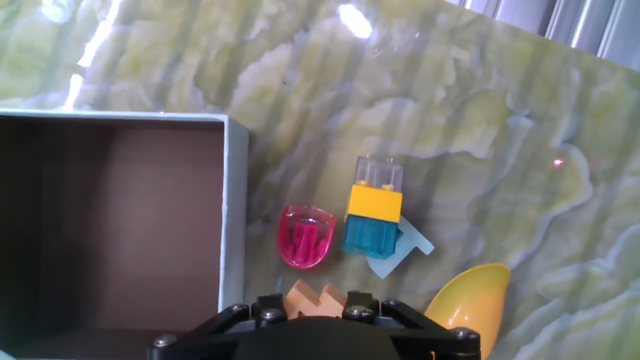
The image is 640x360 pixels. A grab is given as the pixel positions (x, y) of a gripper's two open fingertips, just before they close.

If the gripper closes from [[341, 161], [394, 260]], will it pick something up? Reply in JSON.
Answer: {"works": true}

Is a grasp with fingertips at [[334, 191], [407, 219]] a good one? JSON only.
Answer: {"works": true}

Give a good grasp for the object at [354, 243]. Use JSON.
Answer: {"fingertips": [[331, 198], [410, 212]]}

